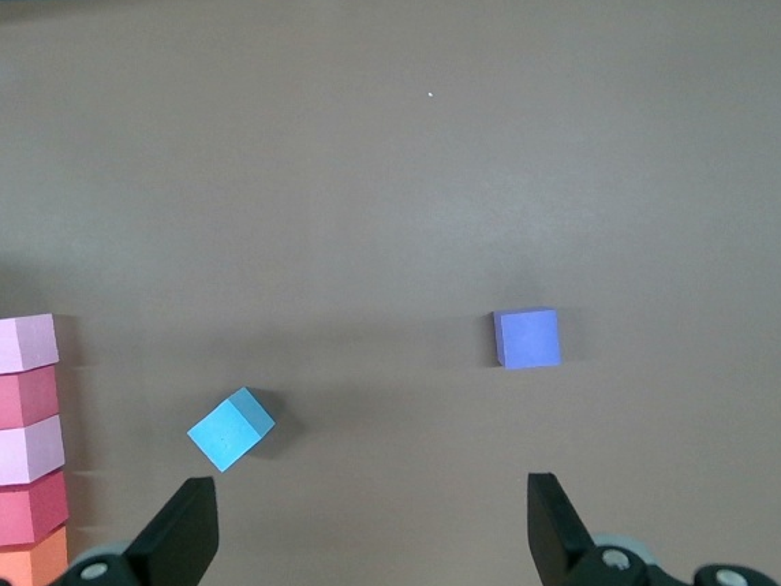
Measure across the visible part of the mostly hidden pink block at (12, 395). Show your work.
Actual size ≈ 5.8 cm
Edge pixels: (9, 375), (17, 426)
Size in pixels = sqrt((17 - 9)^2 + (426 - 375)^2) = 52 px
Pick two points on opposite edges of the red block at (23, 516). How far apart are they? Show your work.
Actual size ≈ 6.7 cm
Edge pixels: (15, 486), (31, 543)
Size in pixels = sqrt((31 - 15)^2 + (543 - 486)^2) = 59 px
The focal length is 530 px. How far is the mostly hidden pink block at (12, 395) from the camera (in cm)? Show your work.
Distance = focal length * actual size / size in pixels = 530 * 5.8 / 52 = 59.1 cm
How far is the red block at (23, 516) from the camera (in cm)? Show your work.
Distance = focal length * actual size / size in pixels = 530 * 6.7 / 59 = 60.2 cm
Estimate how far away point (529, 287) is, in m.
0.62
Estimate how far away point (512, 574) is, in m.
0.64
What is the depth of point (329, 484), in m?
0.64
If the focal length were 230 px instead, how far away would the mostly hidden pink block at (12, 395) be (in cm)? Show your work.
Distance = focal length * actual size / size in pixels = 230 * 5.8 / 52 = 25.7 cm
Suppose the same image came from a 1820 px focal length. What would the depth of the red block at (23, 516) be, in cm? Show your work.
Distance = focal length * actual size / size in pixels = 1820 * 6.7 / 59 = 206.7 cm
